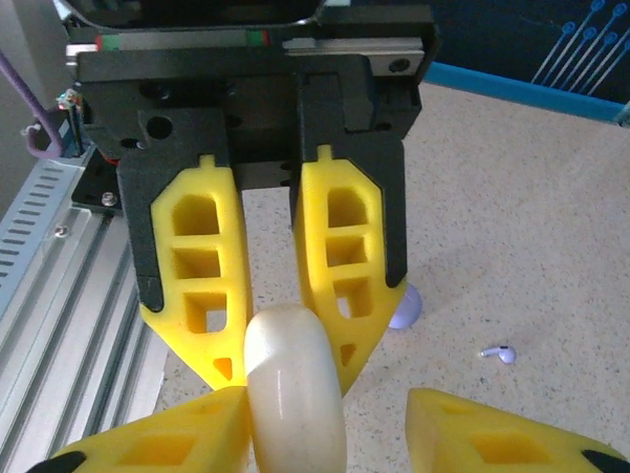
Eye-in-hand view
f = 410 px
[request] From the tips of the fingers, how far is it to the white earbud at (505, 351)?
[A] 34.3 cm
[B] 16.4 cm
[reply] A
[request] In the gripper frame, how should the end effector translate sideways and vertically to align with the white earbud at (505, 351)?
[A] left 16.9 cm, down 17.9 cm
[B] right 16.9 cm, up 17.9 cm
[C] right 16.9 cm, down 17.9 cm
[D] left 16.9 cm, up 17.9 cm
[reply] C
